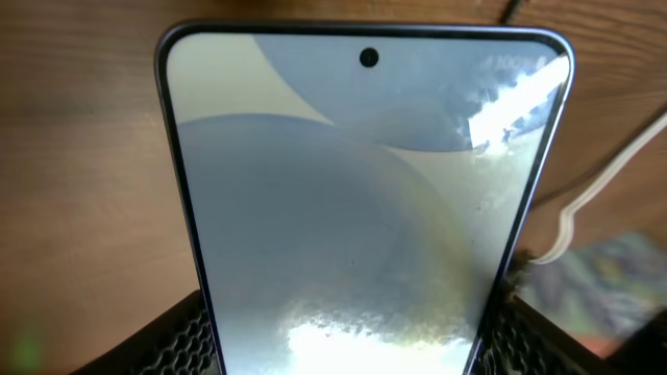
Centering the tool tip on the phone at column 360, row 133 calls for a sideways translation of 6 millimetres right.
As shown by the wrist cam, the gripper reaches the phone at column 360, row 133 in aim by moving up.
